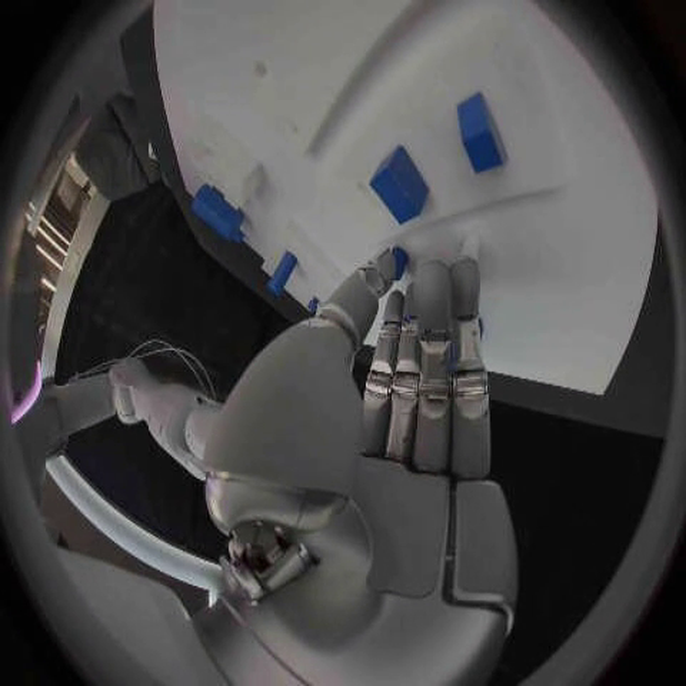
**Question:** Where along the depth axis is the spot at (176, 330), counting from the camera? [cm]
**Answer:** 86.0 centimeters.

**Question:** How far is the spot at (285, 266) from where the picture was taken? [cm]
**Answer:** 18.1 centimeters.

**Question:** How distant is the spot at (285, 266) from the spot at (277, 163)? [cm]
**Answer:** 8.4 centimeters.

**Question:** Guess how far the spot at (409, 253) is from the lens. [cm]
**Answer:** 12.1 centimeters.

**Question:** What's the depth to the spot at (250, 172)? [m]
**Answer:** 0.113 meters.

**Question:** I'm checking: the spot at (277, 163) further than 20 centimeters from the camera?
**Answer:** No.

